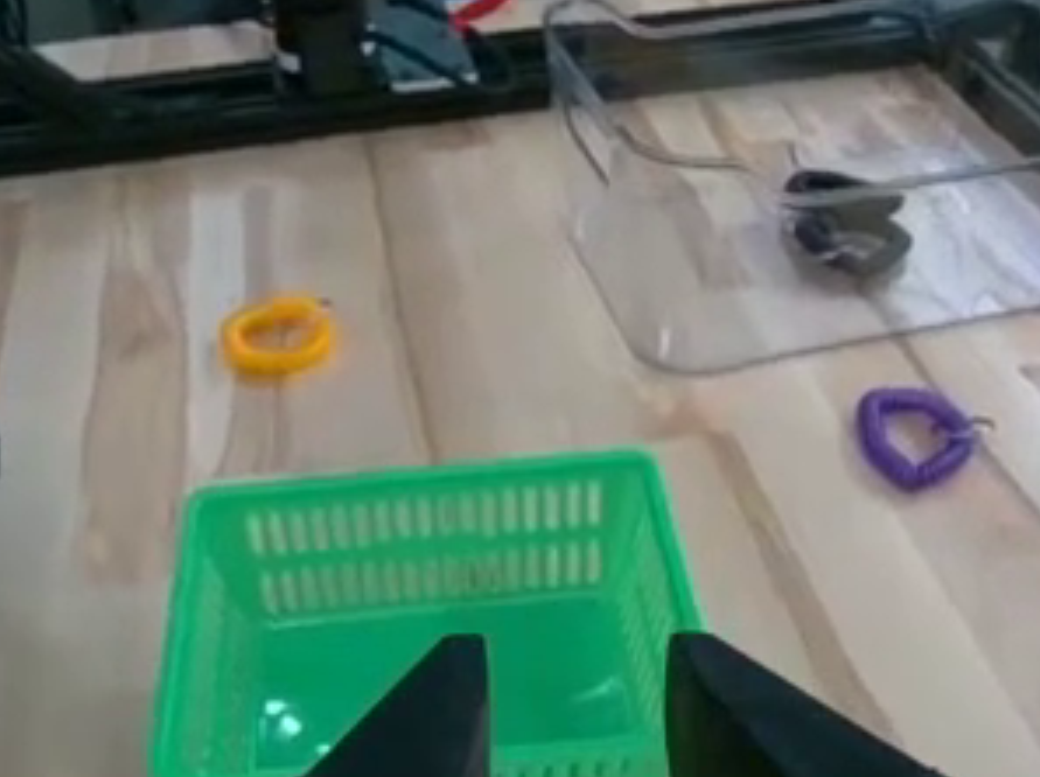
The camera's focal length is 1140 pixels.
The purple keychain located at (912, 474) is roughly 4.6 cm across.
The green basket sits 39.0 cm from the camera.
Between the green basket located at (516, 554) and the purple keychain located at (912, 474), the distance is 16.1 cm.
